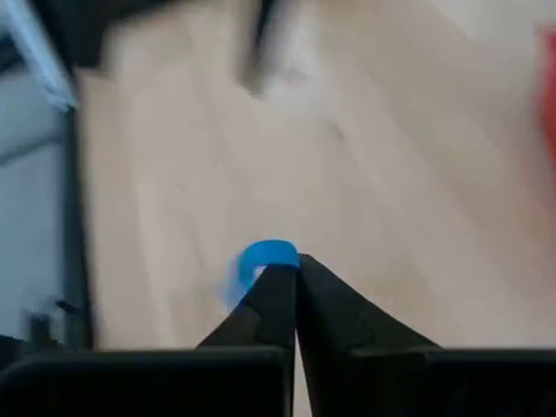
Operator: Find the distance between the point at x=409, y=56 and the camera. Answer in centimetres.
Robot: 34.4 centimetres
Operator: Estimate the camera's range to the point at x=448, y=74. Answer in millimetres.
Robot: 325 millimetres
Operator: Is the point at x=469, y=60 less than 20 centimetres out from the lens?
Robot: no
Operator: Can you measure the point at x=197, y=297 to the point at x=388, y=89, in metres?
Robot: 0.236 metres
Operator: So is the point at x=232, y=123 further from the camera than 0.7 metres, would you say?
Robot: no
